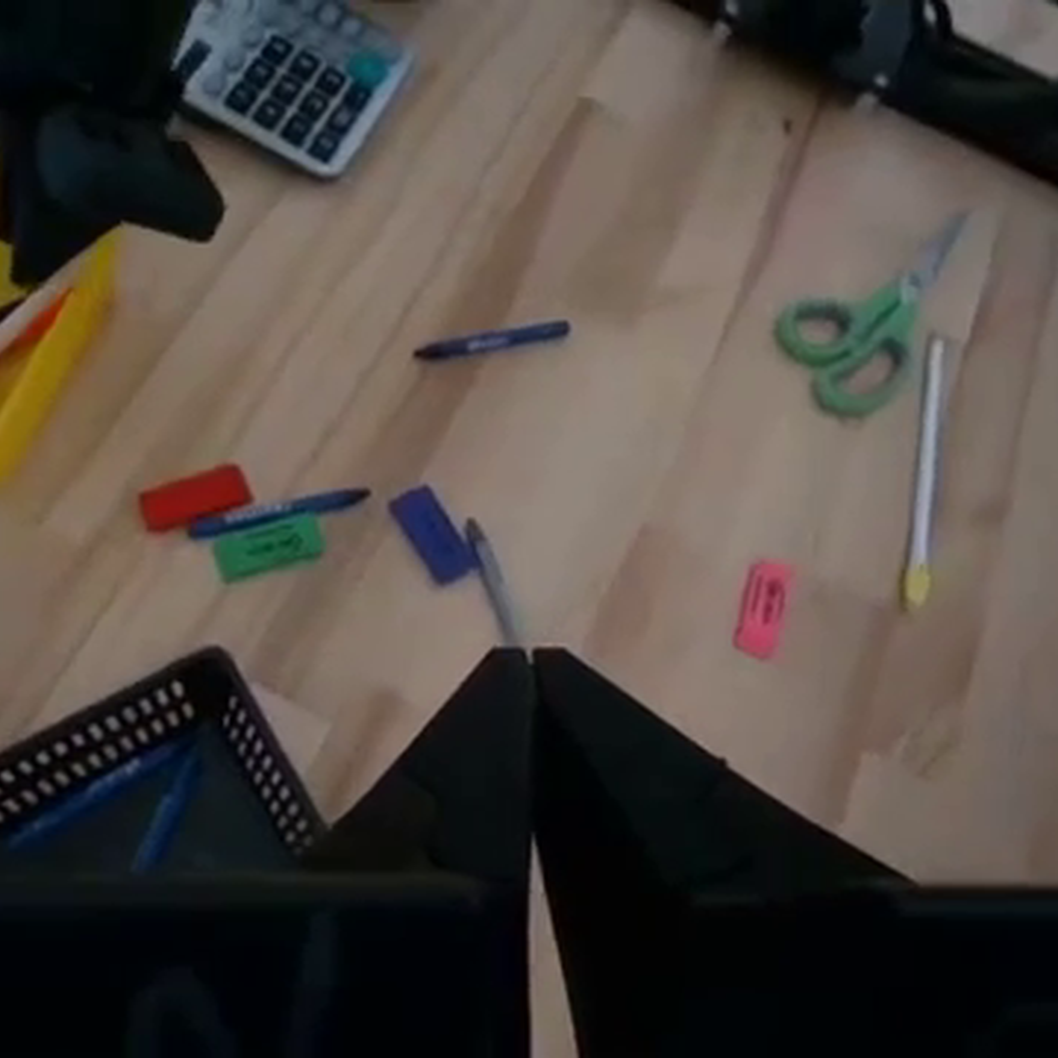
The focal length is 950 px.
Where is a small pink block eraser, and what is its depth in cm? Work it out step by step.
Pixel: (765, 586)
Edges: (754, 655), (772, 562)
Size in pixels = sqrt((772 - 754)**2 + (655 - 562)**2) = 95 px
Actual size ~ 5.0 cm
Depth = focal length * actual size / size in pixels = 950 * 5.0 / 95 = 50.0 cm
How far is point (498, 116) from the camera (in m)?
0.578
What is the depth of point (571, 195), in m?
0.564
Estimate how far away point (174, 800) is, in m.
0.390
